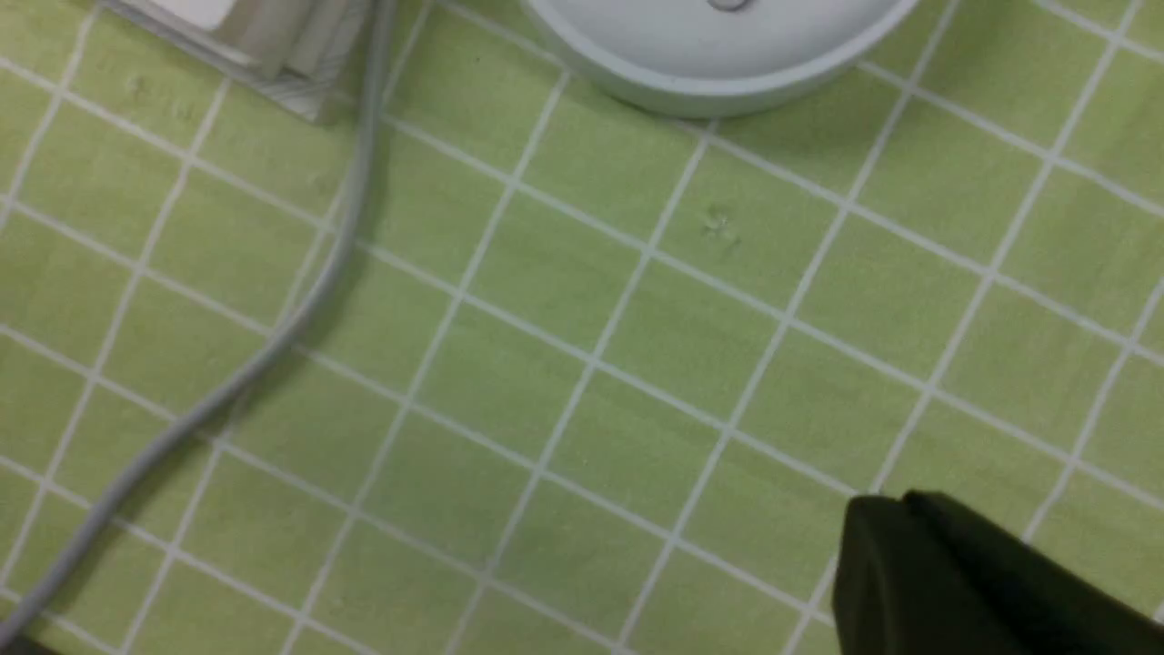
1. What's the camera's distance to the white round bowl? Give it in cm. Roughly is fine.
22 cm
